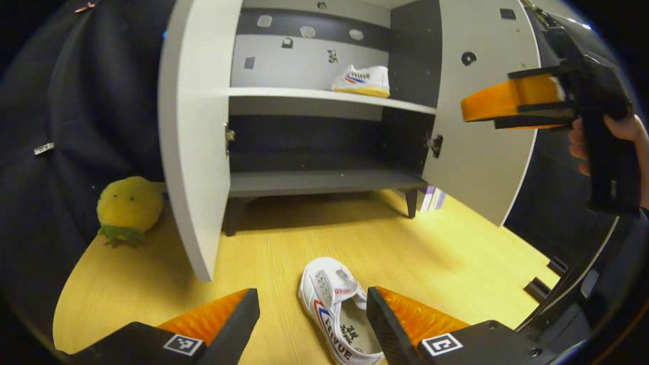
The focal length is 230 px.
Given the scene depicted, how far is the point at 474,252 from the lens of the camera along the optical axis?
0.448 meters

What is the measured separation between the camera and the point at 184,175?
5.50 inches

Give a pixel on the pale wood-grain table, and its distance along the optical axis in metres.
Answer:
[285, 246], 0.432 metres

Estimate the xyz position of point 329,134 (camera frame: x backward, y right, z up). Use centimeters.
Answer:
(-69.4, 1.5, 17.0)

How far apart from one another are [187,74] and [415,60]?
61.3cm

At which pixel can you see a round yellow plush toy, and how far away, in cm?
[130,208], 33.7 cm

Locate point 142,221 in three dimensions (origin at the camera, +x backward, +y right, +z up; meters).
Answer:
(-0.355, -0.377, -0.091)

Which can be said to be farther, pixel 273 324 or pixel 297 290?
pixel 297 290

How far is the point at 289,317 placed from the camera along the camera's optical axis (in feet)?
0.915

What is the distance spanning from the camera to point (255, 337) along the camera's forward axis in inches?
9.23

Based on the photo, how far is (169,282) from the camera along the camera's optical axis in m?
0.286

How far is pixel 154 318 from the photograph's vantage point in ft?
0.681

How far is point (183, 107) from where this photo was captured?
5.09 inches

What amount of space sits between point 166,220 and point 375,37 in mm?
871

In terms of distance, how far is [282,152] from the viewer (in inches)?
24.24

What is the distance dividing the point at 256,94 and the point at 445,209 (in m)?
0.635

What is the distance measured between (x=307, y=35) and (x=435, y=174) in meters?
0.569

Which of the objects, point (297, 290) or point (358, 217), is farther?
point (358, 217)

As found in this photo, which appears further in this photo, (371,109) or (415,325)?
(371,109)
